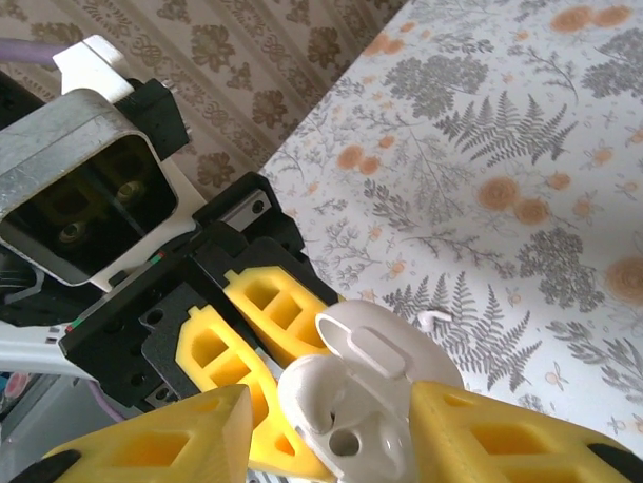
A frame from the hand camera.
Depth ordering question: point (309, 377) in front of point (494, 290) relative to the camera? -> yes
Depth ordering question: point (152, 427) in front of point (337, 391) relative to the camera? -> yes
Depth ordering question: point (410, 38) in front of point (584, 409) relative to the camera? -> no
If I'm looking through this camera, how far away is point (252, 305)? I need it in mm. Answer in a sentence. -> I'd say 137mm.
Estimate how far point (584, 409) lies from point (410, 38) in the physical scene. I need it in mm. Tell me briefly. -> Roughly 539mm.
